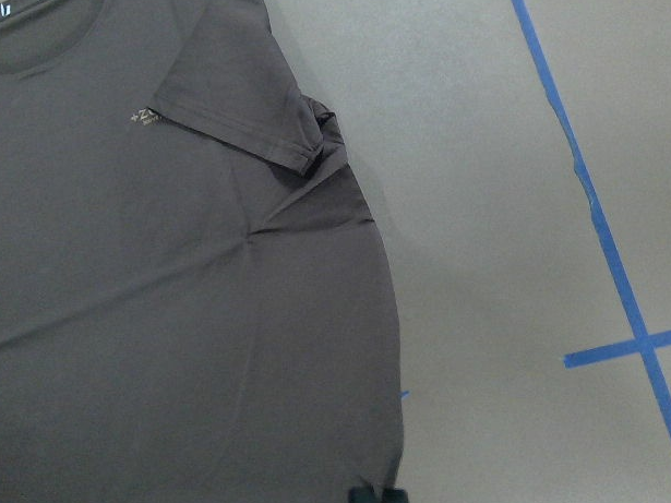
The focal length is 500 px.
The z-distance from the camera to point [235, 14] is 19.0 inches.
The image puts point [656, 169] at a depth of 15.7 inches.
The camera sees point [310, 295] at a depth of 16.2 inches.
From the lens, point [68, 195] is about 18.2 inches away.
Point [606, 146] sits 16.1 inches from the camera.
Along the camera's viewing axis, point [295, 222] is 16.9 inches out.
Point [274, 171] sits 17.4 inches from the camera.
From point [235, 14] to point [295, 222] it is 8.6 inches.
